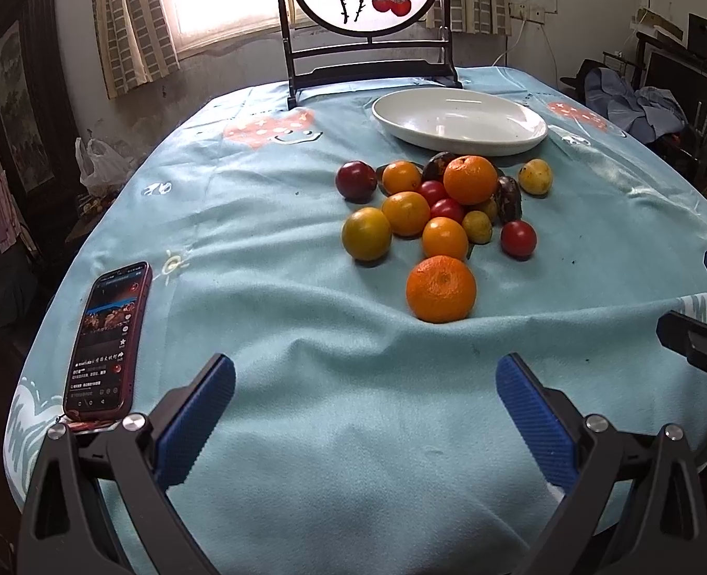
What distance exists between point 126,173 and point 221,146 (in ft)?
2.988

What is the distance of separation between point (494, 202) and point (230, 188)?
0.941ft

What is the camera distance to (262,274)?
24.7 centimetres

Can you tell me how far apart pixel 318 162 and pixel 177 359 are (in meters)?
0.273

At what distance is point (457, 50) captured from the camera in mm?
980

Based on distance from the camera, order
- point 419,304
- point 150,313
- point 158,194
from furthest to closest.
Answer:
1. point 158,194
2. point 150,313
3. point 419,304

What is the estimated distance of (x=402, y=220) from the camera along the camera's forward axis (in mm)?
247

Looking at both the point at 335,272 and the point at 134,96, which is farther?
the point at 134,96

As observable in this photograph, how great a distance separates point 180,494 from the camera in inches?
5.09

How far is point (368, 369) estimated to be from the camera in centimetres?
18.0

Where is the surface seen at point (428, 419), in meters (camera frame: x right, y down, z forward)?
(0.038, 0.069, 0.153)

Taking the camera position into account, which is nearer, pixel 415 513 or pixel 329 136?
pixel 415 513

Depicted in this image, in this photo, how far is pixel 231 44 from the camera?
3.009ft

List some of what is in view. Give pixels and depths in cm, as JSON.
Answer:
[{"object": "empty white plate", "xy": [461, 121], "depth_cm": 42.2}, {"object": "dark stand", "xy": [366, 11], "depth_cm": 46.6}, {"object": "phone", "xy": [107, 344], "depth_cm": 20.3}]

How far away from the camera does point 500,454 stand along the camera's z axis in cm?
13.0

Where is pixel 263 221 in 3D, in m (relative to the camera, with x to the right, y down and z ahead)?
(-0.088, -0.063, 0.298)

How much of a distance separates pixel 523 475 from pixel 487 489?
0.020m

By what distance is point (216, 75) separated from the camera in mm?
1001
